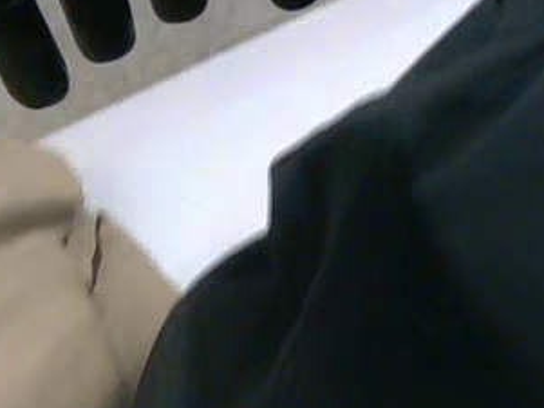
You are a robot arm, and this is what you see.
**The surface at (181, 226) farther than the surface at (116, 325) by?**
~2.9 in

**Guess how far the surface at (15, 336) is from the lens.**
~9.7 in

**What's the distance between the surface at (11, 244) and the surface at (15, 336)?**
~3.4 in

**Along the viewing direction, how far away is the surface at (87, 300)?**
~11.1 in

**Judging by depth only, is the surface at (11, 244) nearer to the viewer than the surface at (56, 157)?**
yes

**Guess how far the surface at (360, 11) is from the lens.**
~24.6 in

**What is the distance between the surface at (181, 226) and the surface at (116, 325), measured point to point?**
~3.5 in

